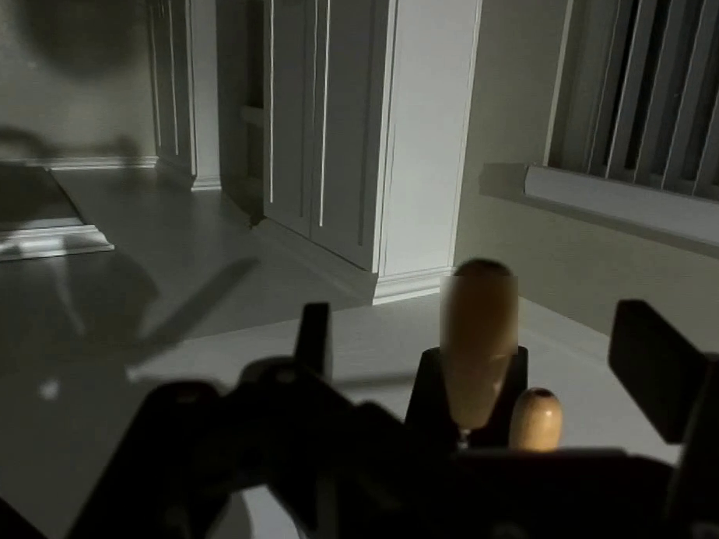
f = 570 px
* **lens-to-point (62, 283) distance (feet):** 5.8
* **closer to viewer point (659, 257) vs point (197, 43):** point (659, 257)
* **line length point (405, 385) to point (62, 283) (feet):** 3.7
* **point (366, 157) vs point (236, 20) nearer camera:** point (366, 157)
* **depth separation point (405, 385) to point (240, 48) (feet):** 5.9
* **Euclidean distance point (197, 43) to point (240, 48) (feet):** 0.8
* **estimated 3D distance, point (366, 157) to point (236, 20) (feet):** 5.9
